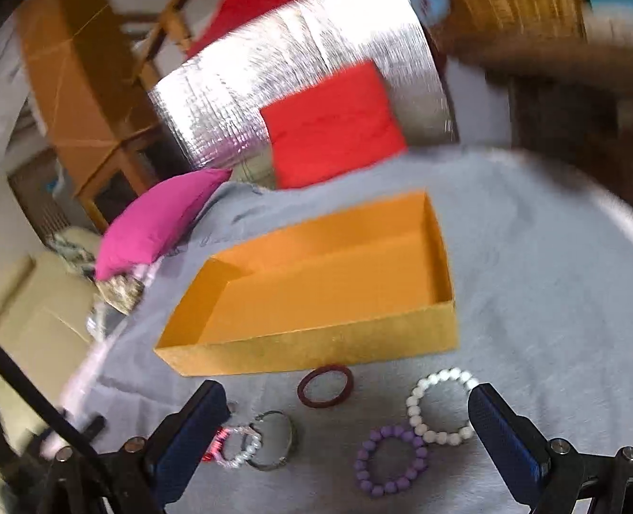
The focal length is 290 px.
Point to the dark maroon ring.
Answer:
[324, 386]

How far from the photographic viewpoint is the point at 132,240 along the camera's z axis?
623 millimetres

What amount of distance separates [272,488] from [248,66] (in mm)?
1117

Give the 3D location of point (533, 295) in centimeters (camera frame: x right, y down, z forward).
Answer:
(22.5, 3.2, 24.2)

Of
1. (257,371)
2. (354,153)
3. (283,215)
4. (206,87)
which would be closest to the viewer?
(257,371)

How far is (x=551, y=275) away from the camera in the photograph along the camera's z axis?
0.818ft

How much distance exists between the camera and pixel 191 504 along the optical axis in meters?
0.202

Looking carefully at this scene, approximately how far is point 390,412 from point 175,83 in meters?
1.234

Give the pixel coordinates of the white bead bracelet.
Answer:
(441, 407)

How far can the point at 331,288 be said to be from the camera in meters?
0.387

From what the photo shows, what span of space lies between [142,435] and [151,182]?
96.6 cm

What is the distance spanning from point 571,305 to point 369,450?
247mm

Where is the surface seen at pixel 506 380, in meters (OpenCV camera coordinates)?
(0.160, 0.100, 0.192)

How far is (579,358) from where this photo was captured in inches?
6.61

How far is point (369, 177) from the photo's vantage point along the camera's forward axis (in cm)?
66.8

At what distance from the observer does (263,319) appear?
0.397m

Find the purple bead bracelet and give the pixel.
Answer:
(390, 460)

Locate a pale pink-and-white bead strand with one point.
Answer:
[239, 445]

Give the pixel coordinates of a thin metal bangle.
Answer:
(275,441)

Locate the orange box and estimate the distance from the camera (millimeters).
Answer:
(321, 342), 250 millimeters

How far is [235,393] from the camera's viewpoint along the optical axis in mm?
305

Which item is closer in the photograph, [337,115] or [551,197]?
[551,197]

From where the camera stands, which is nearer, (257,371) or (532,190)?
(257,371)
